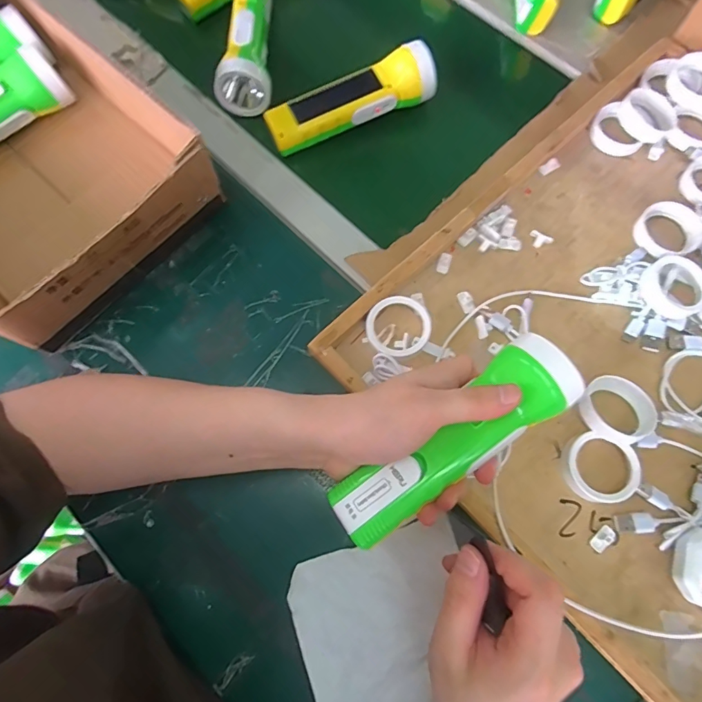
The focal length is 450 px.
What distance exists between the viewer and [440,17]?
56.9cm

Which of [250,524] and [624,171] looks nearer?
[250,524]

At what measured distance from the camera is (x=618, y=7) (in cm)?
48.2

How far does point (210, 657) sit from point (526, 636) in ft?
0.76

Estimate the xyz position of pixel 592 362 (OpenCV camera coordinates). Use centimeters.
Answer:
(20.2, 1.0, 37.2)

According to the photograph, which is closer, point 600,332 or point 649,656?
point 649,656

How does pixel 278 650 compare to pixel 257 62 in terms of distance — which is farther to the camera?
pixel 257 62

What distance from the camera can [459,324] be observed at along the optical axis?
1.252ft

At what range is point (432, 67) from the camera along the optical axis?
17.24 inches

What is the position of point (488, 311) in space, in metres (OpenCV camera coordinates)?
(0.118, -0.033, 0.380)

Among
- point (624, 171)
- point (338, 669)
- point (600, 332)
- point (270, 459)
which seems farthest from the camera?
point (624, 171)

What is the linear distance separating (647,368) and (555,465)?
116mm

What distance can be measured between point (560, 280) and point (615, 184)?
12.3cm

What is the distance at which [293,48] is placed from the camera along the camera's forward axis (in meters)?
0.55

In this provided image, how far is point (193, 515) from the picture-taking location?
34.8cm

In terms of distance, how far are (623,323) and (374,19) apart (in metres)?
0.48

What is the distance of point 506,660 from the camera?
21.9cm

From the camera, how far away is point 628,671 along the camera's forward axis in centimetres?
29.3

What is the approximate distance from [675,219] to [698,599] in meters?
0.31

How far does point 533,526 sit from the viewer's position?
0.33 meters

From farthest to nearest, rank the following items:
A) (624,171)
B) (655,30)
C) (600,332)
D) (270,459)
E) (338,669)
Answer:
1. (655,30)
2. (624,171)
3. (600,332)
4. (338,669)
5. (270,459)

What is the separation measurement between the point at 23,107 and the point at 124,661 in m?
0.47

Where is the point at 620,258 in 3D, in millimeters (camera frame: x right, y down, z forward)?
(243, -83, 400)
